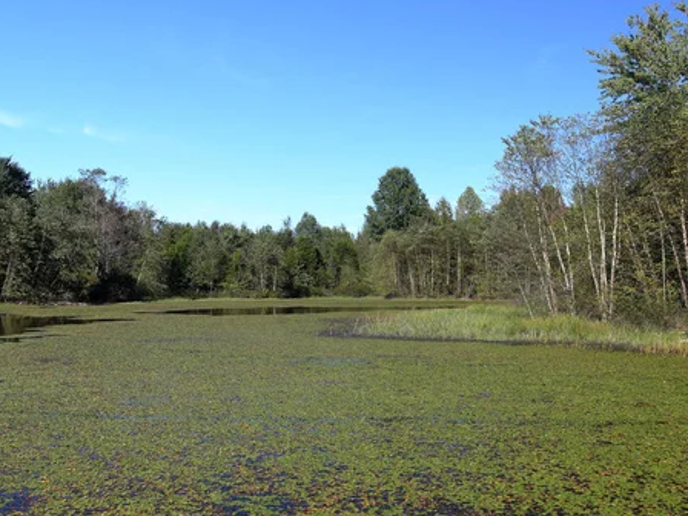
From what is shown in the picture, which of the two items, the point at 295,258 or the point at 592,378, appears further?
the point at 295,258

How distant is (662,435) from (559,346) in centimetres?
736

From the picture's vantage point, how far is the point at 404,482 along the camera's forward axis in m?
4.25

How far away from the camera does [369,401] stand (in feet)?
22.9

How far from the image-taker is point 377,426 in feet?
19.2

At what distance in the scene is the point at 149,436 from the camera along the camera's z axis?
5.53 meters

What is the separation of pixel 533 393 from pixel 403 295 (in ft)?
127

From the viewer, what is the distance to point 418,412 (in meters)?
6.42

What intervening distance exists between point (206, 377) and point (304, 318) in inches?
559

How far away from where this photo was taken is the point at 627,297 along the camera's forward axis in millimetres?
14704

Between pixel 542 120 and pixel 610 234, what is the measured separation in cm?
364

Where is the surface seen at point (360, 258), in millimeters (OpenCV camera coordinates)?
(1510, 78, 56285)

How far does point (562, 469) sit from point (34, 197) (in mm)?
44824

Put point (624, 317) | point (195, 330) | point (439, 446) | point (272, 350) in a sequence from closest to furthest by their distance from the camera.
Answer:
point (439, 446) < point (272, 350) < point (624, 317) < point (195, 330)

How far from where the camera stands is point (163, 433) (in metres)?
5.65

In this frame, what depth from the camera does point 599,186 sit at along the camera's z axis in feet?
50.3

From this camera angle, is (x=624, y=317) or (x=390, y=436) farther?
(x=624, y=317)

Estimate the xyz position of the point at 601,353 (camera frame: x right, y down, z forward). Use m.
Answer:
(4.72, 1.76, 11.08)

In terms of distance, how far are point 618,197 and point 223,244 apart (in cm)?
4051

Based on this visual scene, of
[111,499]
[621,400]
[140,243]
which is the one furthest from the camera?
[140,243]

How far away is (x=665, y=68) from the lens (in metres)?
16.7

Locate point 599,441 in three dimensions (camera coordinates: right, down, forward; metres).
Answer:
(2.18, 1.56, 5.14)

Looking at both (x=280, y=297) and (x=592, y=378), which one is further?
(x=280, y=297)
